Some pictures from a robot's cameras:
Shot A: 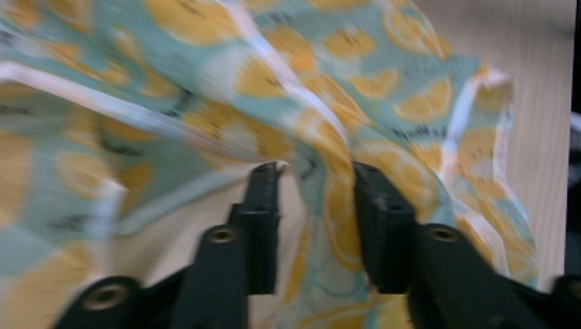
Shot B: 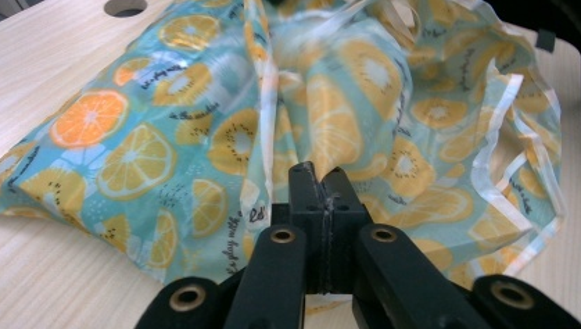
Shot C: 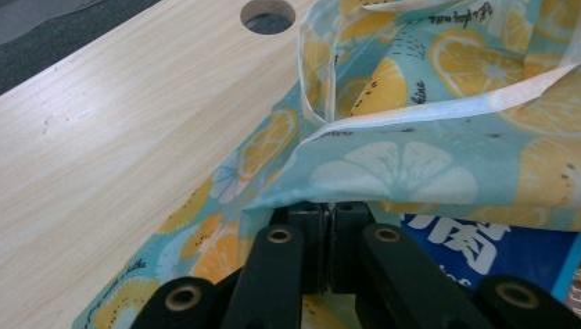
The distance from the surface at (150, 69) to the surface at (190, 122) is 6 cm.
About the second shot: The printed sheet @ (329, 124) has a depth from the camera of 13 cm.
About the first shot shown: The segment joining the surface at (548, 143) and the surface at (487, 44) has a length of 10 cm.
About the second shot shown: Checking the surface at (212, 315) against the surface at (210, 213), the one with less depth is the surface at (212, 315).
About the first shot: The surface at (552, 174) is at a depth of 19 cm.
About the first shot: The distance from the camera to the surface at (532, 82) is 24 cm.
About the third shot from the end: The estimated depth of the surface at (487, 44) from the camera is 26 cm.
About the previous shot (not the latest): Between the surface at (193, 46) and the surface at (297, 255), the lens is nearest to the surface at (297, 255).
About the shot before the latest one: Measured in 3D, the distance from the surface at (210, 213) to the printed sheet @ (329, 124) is 9 cm.
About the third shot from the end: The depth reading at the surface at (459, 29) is 26 cm.
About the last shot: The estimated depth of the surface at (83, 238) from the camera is 19 cm.
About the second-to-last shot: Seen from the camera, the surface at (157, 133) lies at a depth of 19 cm.
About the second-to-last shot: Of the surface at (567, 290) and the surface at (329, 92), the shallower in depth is the surface at (329, 92).
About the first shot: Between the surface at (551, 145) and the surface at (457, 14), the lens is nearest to the surface at (551, 145).
